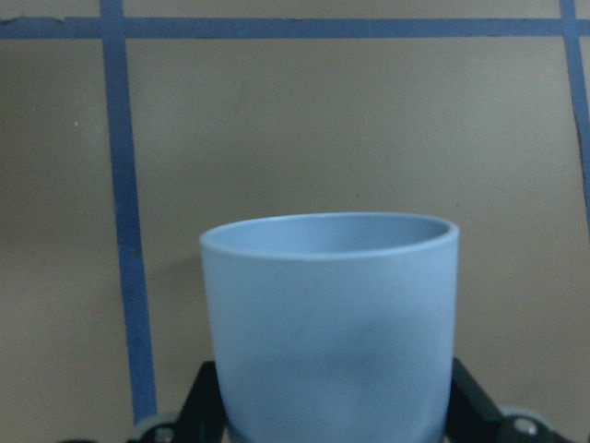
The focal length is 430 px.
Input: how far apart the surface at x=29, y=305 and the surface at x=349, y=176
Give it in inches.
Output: 6.1 inches.
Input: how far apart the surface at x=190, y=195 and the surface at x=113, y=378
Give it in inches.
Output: 3.4 inches.
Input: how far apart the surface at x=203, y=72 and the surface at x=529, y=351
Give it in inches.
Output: 8.6 inches.
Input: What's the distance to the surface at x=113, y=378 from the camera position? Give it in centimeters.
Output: 18.6 centimeters.
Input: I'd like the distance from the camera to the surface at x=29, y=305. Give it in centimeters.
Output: 18.1 centimeters.
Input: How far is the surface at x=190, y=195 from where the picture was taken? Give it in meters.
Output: 0.197 meters.
